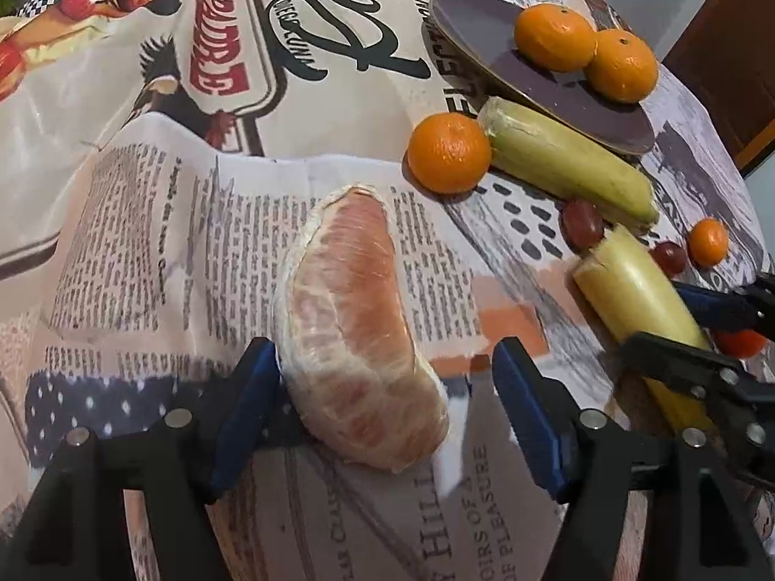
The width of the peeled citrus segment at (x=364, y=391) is 4.0 cm.
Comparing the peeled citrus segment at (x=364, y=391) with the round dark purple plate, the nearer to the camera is the peeled citrus segment.
